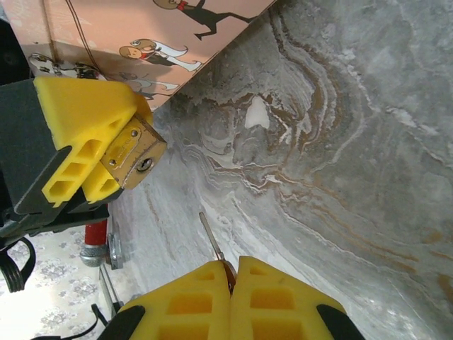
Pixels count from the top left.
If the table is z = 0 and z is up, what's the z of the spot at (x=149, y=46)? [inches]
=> 2.3
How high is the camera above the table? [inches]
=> 3.7
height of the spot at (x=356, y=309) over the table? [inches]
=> 0.0
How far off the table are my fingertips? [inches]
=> 1.7
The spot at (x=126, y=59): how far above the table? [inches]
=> 2.5
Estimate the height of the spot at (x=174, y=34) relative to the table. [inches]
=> 2.0
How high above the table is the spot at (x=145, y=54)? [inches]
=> 2.2
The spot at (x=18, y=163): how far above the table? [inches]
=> 4.2
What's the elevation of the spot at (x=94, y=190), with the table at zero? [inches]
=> 3.0
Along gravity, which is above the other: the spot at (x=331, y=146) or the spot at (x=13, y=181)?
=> spot at (x=13, y=181)
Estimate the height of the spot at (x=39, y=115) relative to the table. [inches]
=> 3.9
